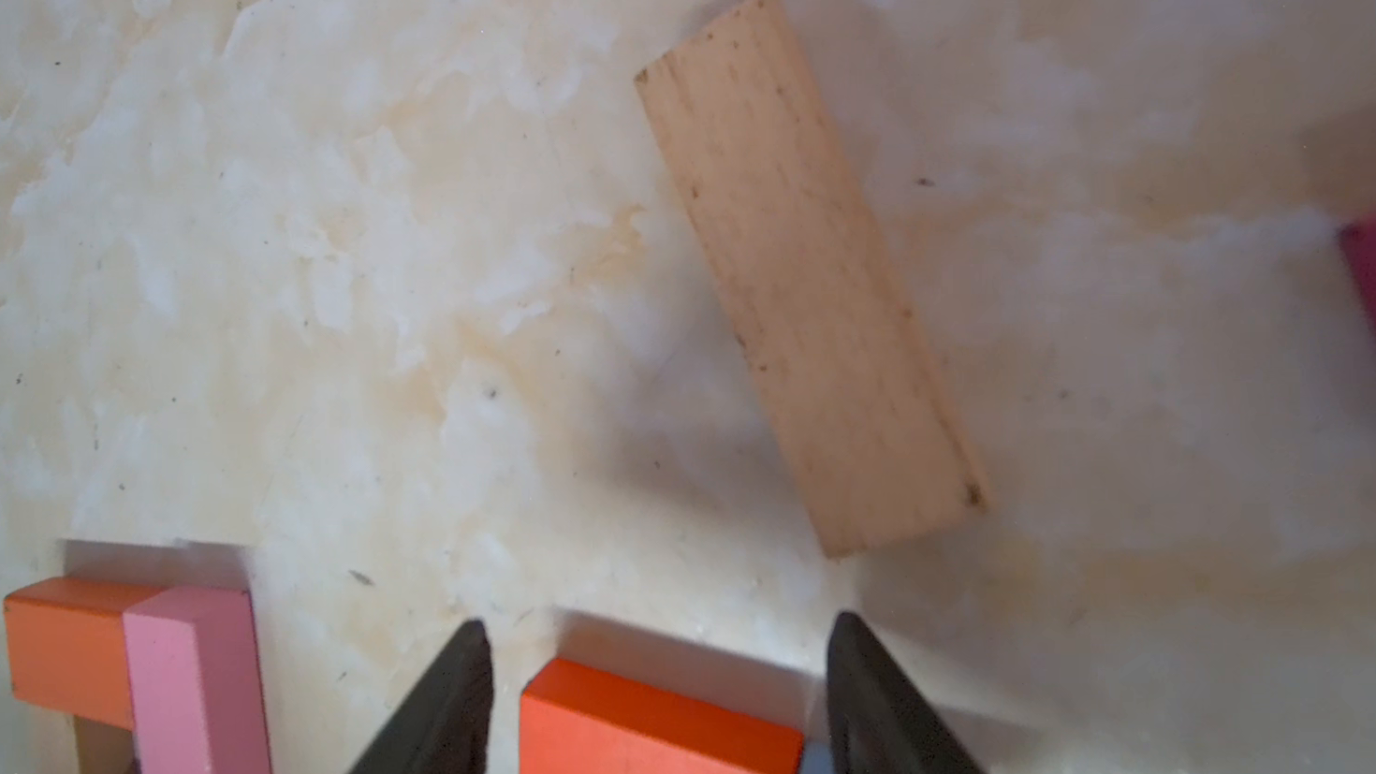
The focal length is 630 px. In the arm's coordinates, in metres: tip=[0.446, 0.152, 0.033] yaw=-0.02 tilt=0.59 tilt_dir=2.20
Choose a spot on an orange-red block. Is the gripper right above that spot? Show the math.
Orange-red block: at (657, 756)
Where the gripper would land: (694, 603)
Gap right in the picture ≈ -0.003 m
Gap up in the picture ≈ -0.020 m
Picture right, in the arm's axes = (cos(yaw), sin(yaw)) = (cos(-0.02), sin(-0.02)) = (1.000, -0.020)
Picture up, in the arm's axes = (-sin(yaw), cos(yaw)) = (0.020, 1.000)
Move = gap right × picture right + gap up × picture up = -0.003 × (1.000, -0.020) + (-0.020) × (0.020, 1.000) = (-0.003, -0.020) m
New position = tip + move = (0.446, 0.152) + (-0.003, -0.020) = (0.443, 0.132) m
Distance to move = √((-0.003)² + (-0.020)²) = 0.02022 m
Lined up (within 0.02 m)? 0.02022 ≥ 0.02, so no
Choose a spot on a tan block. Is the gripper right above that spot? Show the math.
Tan block: at (803, 279)
Where the gripper would land: (694, 603)
Gap right in the picture ≈ 0.022 m
Gap up in the picture ≈ 0.054 m
Picture right, in the arm's axes = (cos(yaw), sin(yaw)) = (cos(-0.02), sin(-0.02)) = (1.000, -0.020)
Picture up, in the arm's axes = (-sin(yaw), cos(yaw)) = (0.020, 1.000)
Move = gap right × picture right + gap up × picture up = 0.022 × (1.000, -0.020) + 0.054 × (0.020, 1.000) = (0.023, 0.054) m
New position = tip + move = (0.446, 0.152) + (0.023, 0.054) = (0.469, 0.206) m
Distance to move = √(0.023² + 0.054²) = 0.059 m
Lined up (within 0.02 m)? 0.059 ≥ 0.02, so no
